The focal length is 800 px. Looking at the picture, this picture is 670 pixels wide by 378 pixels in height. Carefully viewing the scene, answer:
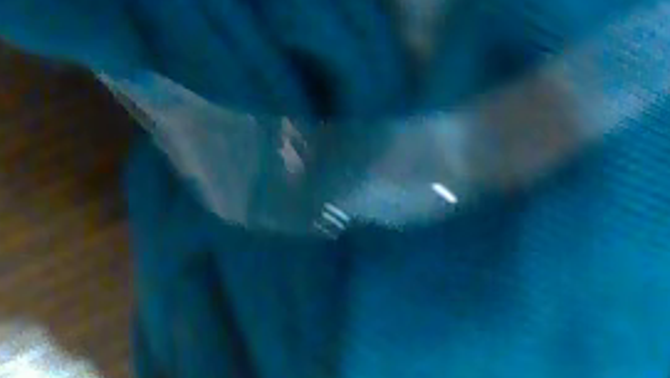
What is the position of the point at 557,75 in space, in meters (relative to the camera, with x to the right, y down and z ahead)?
(0.023, -0.012, 0.081)

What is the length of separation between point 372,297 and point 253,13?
30mm

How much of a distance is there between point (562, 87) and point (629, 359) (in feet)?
0.13

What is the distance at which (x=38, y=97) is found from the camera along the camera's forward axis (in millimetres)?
108

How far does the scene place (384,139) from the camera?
3.00 inches

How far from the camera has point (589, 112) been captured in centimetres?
8.6

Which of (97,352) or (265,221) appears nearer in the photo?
(265,221)

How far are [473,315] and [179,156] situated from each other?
0.115 feet

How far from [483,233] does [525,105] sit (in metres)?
0.01

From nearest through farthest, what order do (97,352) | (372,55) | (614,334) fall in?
(372,55) → (614,334) → (97,352)

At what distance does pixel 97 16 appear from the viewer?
0.07 metres

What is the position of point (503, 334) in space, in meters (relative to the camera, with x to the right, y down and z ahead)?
(0.019, 0.017, 0.089)

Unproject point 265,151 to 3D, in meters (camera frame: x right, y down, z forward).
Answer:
(-0.006, -0.003, 0.078)

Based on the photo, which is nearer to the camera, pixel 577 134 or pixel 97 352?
pixel 577 134

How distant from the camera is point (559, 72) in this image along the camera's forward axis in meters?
0.08

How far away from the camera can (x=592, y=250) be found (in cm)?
9.3

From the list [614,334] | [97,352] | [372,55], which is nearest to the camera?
[372,55]

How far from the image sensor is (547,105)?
0.271 feet

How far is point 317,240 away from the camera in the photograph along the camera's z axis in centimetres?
8.1

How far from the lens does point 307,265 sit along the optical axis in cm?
8.2

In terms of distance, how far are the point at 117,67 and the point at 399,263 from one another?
0.03 meters
